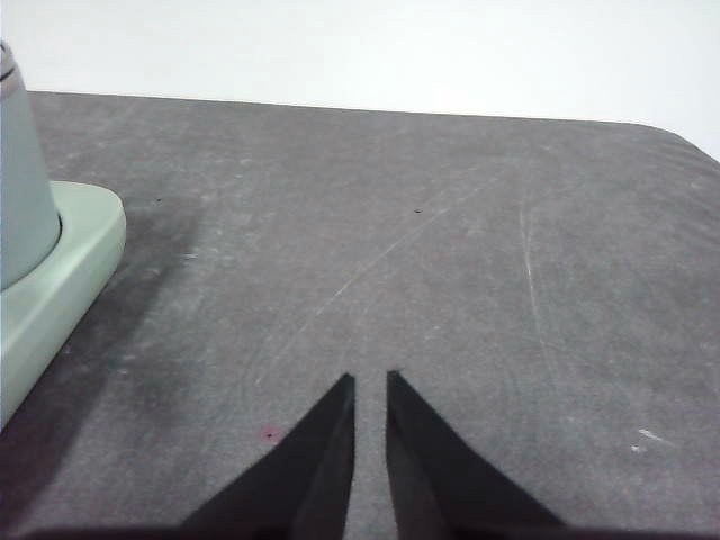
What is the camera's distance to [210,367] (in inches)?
11.10

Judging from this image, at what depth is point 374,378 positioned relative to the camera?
0.283 m

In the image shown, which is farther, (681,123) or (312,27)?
(681,123)

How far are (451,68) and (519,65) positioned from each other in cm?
8.7

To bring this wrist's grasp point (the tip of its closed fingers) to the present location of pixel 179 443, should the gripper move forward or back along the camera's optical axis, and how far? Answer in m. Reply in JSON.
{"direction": "forward", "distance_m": 0.117}

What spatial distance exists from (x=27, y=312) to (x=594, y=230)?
1.361 ft

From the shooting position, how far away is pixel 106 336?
296mm

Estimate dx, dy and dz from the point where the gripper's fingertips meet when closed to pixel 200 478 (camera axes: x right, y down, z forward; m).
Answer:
(-0.076, 0.064, 0.104)

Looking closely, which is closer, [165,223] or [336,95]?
[165,223]

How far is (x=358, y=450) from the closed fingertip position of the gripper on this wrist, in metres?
0.135

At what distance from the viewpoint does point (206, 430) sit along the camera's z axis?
248mm

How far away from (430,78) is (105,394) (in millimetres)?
554

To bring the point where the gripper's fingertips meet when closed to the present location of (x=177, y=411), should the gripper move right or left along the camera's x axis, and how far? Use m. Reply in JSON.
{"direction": "left", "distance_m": 0.097}

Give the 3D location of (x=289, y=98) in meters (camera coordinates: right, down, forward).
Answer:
(-0.106, -0.227, 0.677)

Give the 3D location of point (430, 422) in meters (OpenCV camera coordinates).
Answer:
(0.011, 0.029, 0.094)

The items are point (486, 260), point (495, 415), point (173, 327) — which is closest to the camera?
point (495, 415)

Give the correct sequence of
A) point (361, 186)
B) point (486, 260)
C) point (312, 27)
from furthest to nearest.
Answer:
point (312, 27)
point (361, 186)
point (486, 260)

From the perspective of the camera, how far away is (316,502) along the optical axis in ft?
0.254

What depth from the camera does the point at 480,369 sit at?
0.294 meters

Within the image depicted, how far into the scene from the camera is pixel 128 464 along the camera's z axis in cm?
23.0

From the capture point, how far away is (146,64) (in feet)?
2.143

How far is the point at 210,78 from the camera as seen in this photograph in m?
0.663

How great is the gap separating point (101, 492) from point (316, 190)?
1.029 ft

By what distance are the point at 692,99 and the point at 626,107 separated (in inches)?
3.43

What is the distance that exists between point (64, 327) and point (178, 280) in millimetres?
94

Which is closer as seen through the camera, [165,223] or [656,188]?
[165,223]

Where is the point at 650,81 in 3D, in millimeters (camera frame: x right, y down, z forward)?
(369, -245, 667)
